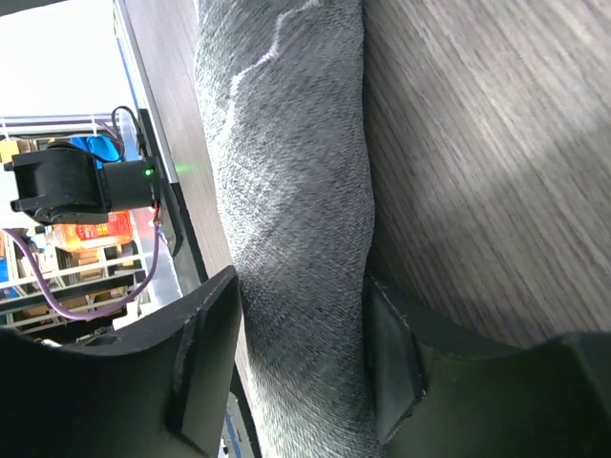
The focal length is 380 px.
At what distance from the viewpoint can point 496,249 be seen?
9.8 centimetres

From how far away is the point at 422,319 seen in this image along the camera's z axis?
0.088 metres

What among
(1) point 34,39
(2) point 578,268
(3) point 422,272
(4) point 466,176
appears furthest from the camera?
(1) point 34,39

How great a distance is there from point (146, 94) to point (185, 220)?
0.546 ft

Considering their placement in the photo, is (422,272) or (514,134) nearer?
(514,134)

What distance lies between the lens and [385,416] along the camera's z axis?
0.347 ft

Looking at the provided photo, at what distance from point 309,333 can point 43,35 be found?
0.693m

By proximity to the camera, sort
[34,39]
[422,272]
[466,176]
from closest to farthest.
[466,176], [422,272], [34,39]

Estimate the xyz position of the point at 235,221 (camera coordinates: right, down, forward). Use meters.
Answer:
(-0.023, -0.002, 0.122)

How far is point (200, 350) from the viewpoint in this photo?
92mm

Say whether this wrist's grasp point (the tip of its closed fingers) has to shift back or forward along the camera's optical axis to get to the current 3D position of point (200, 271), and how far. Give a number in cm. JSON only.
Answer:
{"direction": "forward", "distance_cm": 27.4}

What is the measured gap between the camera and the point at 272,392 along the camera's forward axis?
120 millimetres

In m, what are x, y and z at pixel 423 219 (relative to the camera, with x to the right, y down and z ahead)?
(0.037, -0.003, 0.118)

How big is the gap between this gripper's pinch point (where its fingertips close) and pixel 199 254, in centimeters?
30.6

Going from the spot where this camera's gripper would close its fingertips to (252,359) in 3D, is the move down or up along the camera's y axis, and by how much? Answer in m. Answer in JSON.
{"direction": "down", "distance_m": 0.027}

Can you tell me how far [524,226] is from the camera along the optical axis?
9.0 centimetres

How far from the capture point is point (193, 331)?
0.087 m

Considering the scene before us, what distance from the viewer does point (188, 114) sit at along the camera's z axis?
1.079ft

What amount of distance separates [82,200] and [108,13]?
1.150 feet

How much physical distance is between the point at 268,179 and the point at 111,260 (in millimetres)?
3979

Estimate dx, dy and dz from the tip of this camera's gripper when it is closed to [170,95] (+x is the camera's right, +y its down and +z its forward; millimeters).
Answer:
(-135, -152, 226)

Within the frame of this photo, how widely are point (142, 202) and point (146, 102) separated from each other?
0.413ft

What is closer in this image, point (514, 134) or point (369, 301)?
point (514, 134)

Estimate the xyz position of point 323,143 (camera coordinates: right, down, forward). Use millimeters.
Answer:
(5, -25, 110)

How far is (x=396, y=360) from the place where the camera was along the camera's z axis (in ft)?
0.303

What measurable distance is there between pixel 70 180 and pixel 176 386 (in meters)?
0.417

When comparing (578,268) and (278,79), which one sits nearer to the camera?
(578,268)
